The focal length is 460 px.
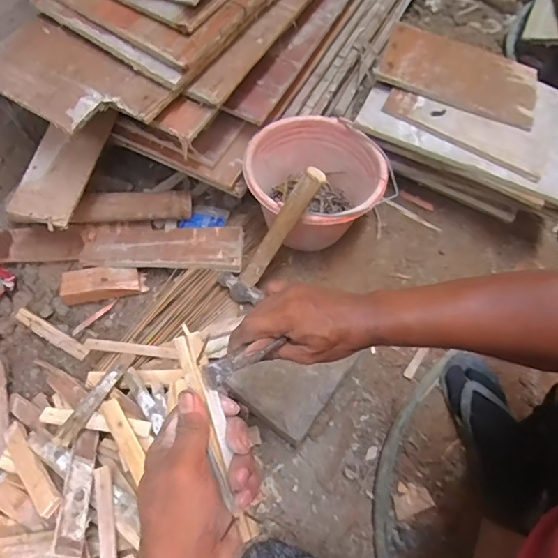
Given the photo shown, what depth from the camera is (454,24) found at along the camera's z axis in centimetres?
146.3

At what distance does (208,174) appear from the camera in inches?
33.68

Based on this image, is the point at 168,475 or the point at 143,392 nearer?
the point at 168,475

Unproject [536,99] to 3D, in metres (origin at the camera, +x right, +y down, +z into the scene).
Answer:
(0.515, -0.360, 0.911)

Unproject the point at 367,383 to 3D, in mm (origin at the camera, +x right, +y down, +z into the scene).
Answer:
(160, 190, 825)

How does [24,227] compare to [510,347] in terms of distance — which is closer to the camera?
[510,347]

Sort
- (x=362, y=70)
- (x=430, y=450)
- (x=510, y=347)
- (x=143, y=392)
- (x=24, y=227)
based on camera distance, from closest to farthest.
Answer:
(x=510, y=347) < (x=143, y=392) < (x=430, y=450) < (x=24, y=227) < (x=362, y=70)

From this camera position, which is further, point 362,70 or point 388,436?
point 362,70

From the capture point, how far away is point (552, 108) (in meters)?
0.92

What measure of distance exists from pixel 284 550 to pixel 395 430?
0.26 meters

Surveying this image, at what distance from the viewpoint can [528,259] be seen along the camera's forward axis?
3.306 ft

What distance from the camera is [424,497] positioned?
2.412 ft

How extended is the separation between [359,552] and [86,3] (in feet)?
3.20

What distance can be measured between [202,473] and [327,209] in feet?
2.34

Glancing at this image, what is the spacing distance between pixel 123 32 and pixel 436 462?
2.857ft

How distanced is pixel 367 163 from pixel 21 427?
29.46 inches

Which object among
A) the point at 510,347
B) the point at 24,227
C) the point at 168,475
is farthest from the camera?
the point at 24,227

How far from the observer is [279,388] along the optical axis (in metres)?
0.69

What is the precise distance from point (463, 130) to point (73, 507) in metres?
0.87

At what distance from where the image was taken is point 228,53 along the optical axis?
79.7 cm

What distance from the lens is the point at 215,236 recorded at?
885mm

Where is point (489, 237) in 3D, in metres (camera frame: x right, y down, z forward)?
(0.460, -0.091, 0.996)

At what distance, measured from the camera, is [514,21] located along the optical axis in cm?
141.6
